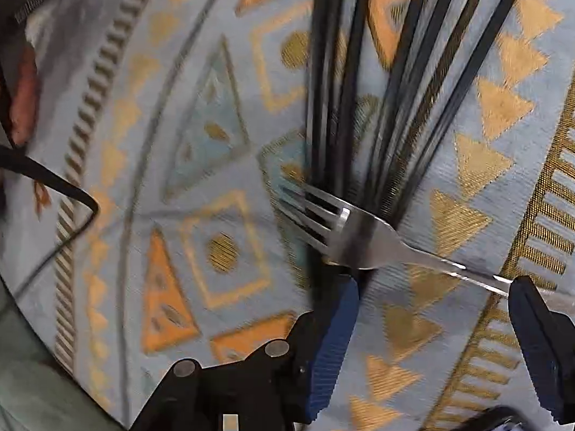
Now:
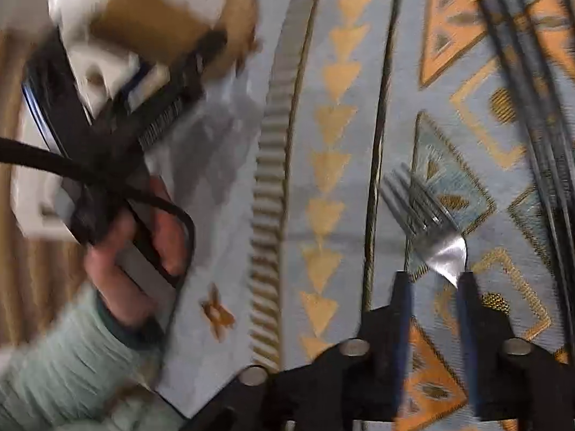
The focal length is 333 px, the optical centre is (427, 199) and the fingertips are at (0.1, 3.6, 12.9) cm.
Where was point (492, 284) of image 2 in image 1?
[227, 226]
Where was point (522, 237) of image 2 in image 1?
[263, 187]
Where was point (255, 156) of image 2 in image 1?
[101, 46]
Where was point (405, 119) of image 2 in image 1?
[210, 41]
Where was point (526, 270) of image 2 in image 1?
[259, 222]
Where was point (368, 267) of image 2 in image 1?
[139, 174]
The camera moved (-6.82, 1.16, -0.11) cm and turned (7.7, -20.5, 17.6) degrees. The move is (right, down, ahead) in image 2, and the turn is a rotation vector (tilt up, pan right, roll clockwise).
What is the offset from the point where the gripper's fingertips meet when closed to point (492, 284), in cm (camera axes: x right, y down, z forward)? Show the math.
Match in image 1: (227, 226)
Lens distortion: too large to triangulate
Depth by eye: about 16.7 cm
Right of the camera = (x - centre x) * depth / focal length = (492 - 427) * 16.7 / 333 = 3.3 cm
Down from the camera = (y - centre y) * depth / focal length = (284 - 199) * 16.7 / 333 = 4.3 cm
From the fingertips = (right, down, depth) - fingertips = (3.3, 4.3, 16.7) - (0.1, 3.6, 12.9) = (3.2, 0.7, 3.8) cm
Between the fingers? no
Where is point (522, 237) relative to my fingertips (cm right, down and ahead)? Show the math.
Match in image 1: (263, 187)
Lens distortion: too large to triangulate
Depth by eye: about 16.4 cm
Right of the camera: about 4.8 cm
Down from the camera: about 2.0 cm
From the fingertips = (right, down, depth) - fingertips = (4.8, 2.0, 16.4) - (0.1, 3.6, 12.9) = (4.7, -1.6, 3.5) cm
Between the fingers? no
